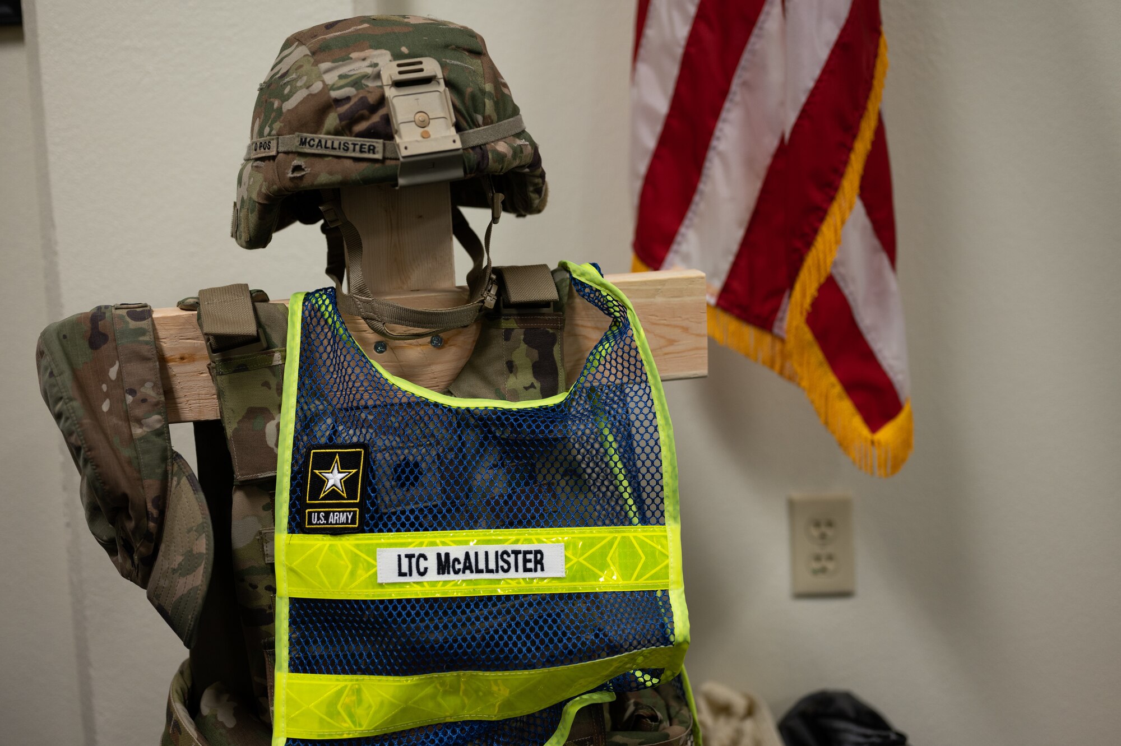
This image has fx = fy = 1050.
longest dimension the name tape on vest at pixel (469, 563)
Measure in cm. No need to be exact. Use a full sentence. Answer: The true length of the name tape on vest at pixel (469, 563), not its pixel size, is 15 centimetres.
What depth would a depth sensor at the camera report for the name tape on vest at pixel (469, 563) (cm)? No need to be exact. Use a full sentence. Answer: The distance from the camera to the name tape on vest at pixel (469, 563) is 87 centimetres.
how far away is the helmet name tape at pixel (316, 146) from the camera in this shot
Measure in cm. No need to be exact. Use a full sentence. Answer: Measured from the camera, the helmet name tape at pixel (316, 146) is 88 centimetres away.
